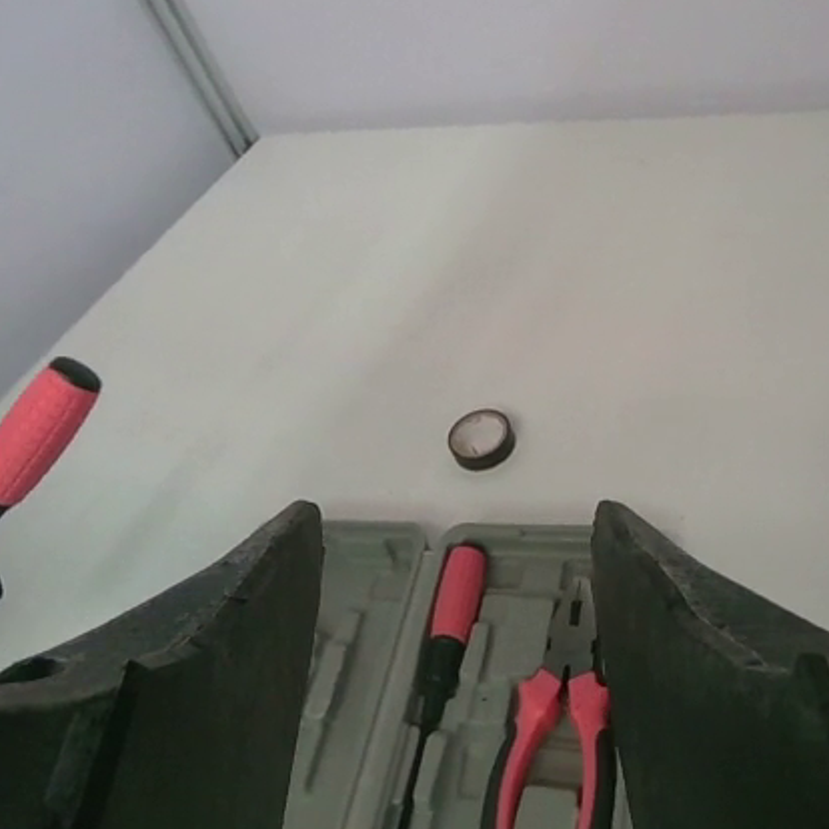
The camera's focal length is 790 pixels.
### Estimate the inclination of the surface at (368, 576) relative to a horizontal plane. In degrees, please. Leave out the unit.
3

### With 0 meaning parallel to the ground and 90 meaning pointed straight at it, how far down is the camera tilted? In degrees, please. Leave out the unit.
43

